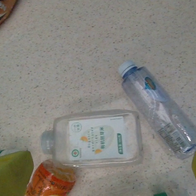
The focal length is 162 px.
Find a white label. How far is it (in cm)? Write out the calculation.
Position in the image: (94, 138)
Opposite edges: (69, 140), (125, 136)
Size in the image = sqrt((125 - 69)**2 + (140 - 136)**2) = 56 px
Physical size ~ 8.6 cm
Distance from the camera = focal length * physical size / size in the image = 162 * 8.6 / 56 = 24.9 cm
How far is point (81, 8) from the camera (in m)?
0.383
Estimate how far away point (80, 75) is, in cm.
33.5
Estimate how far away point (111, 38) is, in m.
0.349
